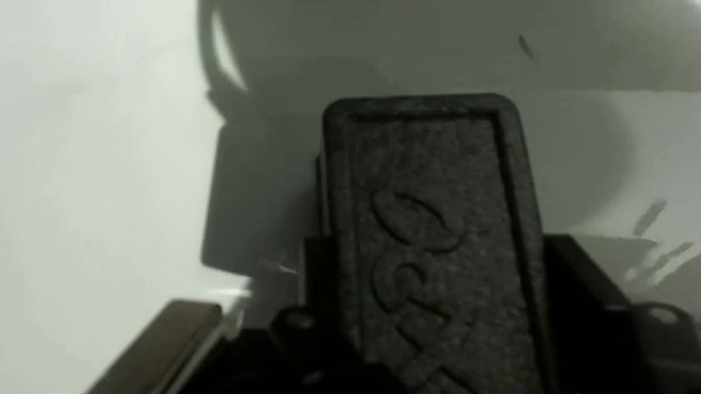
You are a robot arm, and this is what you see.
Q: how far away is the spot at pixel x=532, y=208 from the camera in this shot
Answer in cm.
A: 16.4
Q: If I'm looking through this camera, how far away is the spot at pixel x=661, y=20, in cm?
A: 23.8
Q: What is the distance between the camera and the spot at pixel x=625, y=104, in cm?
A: 22.6
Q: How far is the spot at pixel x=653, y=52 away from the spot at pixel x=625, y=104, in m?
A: 0.022
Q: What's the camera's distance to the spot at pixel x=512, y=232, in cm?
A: 16.1
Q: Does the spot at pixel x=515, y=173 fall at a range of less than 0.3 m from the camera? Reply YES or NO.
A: YES
